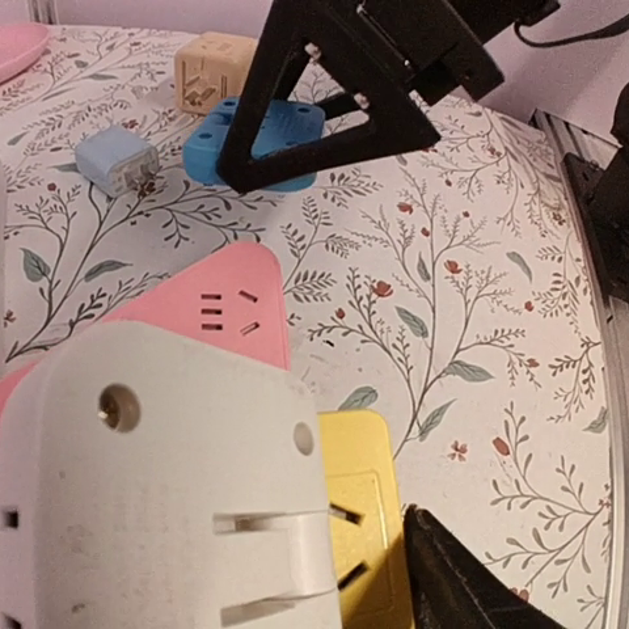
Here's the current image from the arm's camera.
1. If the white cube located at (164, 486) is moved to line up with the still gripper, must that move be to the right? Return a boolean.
True
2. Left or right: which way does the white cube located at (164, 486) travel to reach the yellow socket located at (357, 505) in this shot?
right
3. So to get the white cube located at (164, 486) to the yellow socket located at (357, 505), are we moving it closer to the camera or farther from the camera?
farther
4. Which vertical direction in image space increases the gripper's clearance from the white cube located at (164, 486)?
down
